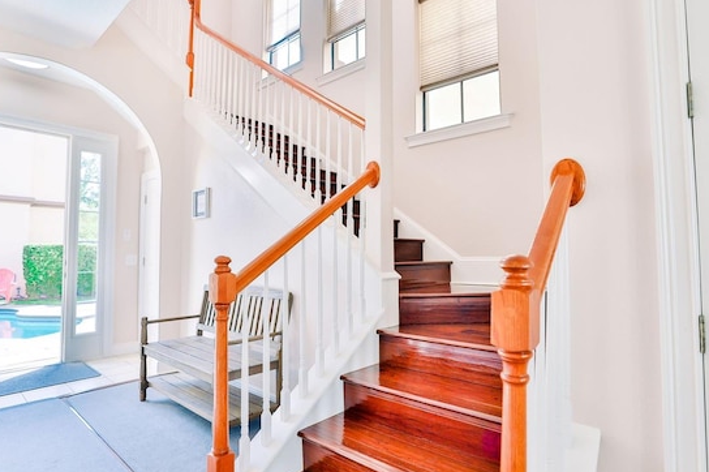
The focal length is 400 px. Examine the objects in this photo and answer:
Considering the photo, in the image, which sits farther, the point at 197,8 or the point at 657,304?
the point at 197,8

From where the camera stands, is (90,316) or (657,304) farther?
(90,316)

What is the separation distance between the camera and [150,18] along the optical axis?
157 inches

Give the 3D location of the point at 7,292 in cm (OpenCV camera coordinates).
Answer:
(-744, 122, 901)

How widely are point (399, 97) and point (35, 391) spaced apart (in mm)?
4123

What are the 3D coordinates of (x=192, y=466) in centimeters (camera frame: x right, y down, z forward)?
(-91, 130, 231)

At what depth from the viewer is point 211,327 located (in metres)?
3.25

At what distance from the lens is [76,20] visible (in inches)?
122

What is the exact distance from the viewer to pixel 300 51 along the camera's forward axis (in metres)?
4.83

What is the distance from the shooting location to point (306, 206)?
9.13 ft

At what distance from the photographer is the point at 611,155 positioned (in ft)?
4.50

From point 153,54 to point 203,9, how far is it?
2267 millimetres

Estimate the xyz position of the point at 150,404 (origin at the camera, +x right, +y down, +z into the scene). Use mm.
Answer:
(-1598, 1331, 3239)

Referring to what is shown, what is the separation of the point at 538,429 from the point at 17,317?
31.4 ft

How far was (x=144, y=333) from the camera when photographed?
328 centimetres

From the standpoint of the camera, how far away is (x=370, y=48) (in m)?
2.25

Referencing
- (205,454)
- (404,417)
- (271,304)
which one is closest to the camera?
(404,417)

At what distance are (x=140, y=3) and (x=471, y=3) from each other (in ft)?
10.1

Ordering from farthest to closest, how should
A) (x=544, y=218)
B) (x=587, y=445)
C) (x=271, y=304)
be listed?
(x=271, y=304) > (x=587, y=445) > (x=544, y=218)

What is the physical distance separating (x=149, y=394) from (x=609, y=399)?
3487 mm

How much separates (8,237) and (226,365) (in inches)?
409

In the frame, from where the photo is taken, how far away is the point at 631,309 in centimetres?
131
